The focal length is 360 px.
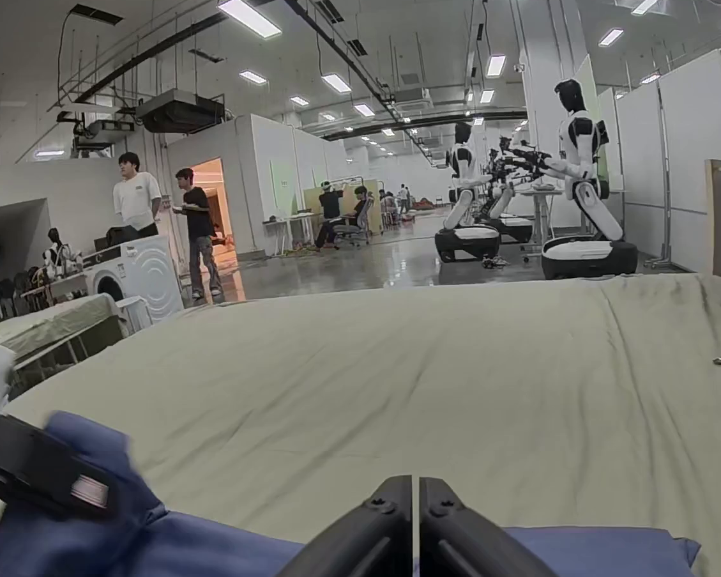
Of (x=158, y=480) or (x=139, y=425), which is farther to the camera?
(x=139, y=425)

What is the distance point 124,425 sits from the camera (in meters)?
0.504

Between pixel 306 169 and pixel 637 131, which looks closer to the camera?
pixel 637 131

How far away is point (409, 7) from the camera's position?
19.389 ft

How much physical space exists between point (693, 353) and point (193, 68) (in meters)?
9.339

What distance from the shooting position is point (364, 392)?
19.78 inches

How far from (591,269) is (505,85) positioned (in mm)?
6718

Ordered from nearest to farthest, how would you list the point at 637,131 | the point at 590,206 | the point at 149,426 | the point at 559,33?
1. the point at 149,426
2. the point at 590,206
3. the point at 637,131
4. the point at 559,33

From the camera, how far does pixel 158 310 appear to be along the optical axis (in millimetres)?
2701

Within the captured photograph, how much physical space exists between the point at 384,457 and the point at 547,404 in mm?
210

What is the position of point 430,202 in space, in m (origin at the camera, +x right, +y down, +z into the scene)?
(1.425, -1.802, 7.376)

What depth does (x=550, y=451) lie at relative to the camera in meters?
0.305

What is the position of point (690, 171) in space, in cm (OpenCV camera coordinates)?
(255.2, -104.4, 199.4)

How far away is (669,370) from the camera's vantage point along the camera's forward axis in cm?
37.9

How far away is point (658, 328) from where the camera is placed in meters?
0.517

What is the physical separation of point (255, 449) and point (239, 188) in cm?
767.1

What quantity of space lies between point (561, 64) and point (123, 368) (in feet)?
21.878

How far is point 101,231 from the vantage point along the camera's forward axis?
247.17 inches

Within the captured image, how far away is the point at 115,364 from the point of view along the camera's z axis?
2.812 feet

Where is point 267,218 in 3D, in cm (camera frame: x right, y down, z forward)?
(-193.8, -146.2, 736.1)

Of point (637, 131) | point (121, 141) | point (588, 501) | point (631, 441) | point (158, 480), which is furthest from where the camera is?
point (121, 141)

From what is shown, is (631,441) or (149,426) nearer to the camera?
(631,441)

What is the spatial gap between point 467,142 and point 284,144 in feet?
17.672
